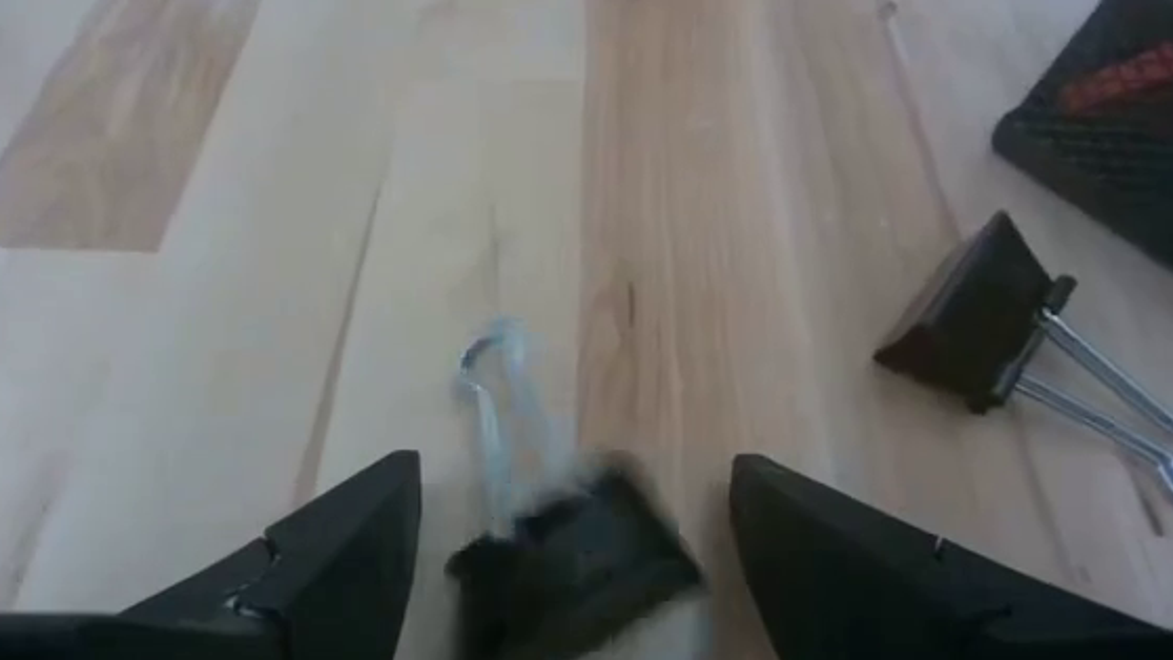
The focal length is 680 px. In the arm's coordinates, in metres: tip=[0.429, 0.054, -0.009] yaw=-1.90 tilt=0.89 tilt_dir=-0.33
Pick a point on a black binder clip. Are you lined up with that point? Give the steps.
Black binder clip: pixel (564, 558)
Going straight down, the gripper lands at: (576, 484)
Gap right in the image ≈ -0.003 m
Gap up in the image ≈ -0.015 m
Image right, in the arm's axes = (cos(yaw), sin(yaw)) = (cos(-1.90), sin(-1.90)) = (-0.323, -0.946)
Image up, in the arm's axes = (-sin(yaw), cos(yaw)) = (0.946, -0.323)
Move = gap right · image right + gap up · image up = -0.003 · (-0.323, -0.946) + (-0.015) · (0.946, -0.323) = (-0.013, 0.008) m
New position = tip + move = (0.429, 0.054) + (-0.013, 0.008) = (0.416, 0.062) m
Length of the move = √((-0.013)² + 0.008²) = 0.015 m
Lined up (within 0.02 m)? 0.015 < 0.02, so yes
